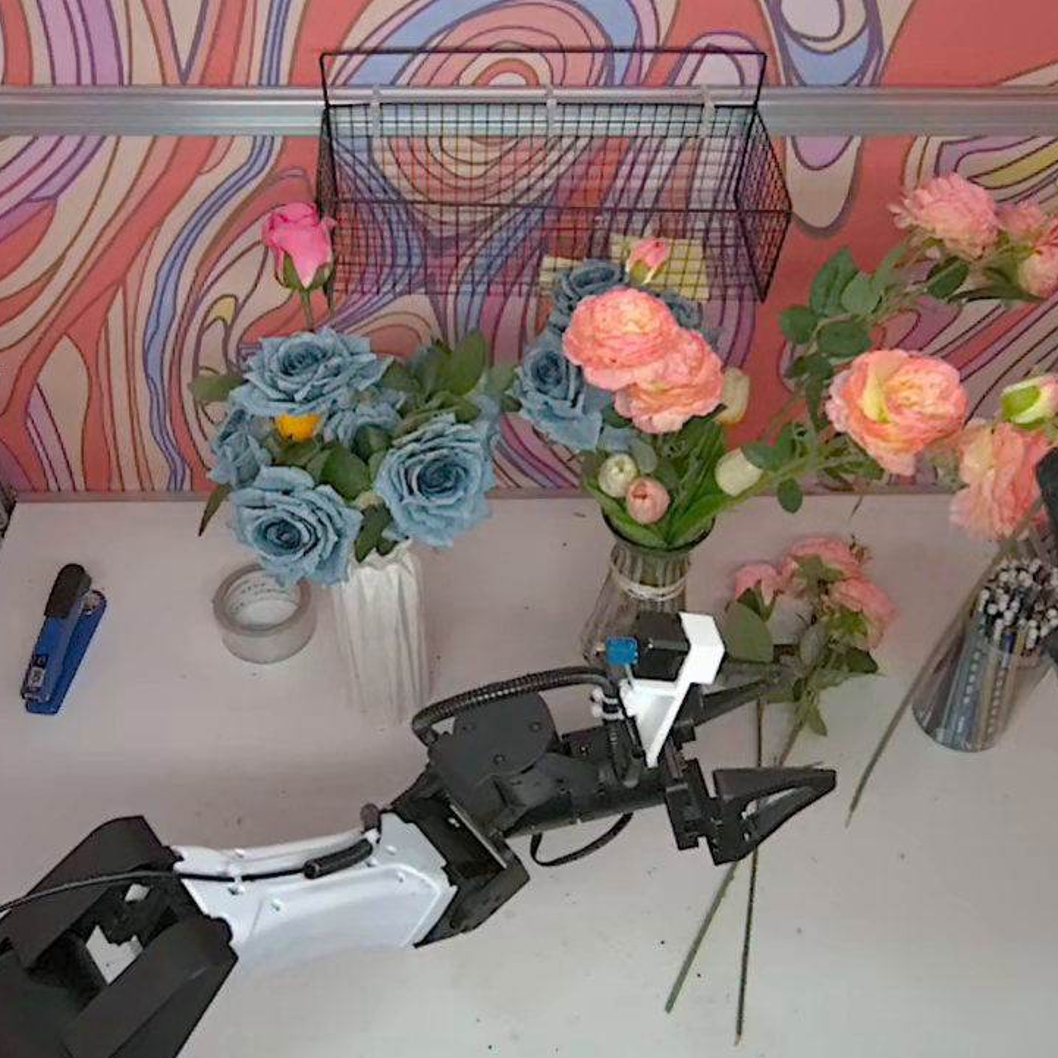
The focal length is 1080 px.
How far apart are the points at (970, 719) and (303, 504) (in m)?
0.659
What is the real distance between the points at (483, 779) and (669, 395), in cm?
31.9
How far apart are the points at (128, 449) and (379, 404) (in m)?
0.539
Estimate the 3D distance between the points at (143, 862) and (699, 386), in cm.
49.5
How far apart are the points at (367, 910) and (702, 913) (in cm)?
44.2
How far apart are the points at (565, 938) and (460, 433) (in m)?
0.437
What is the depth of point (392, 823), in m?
0.635
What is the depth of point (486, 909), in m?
0.655
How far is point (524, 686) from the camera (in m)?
0.541
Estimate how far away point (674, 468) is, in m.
0.821
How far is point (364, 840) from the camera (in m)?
0.580
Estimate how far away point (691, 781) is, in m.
0.620
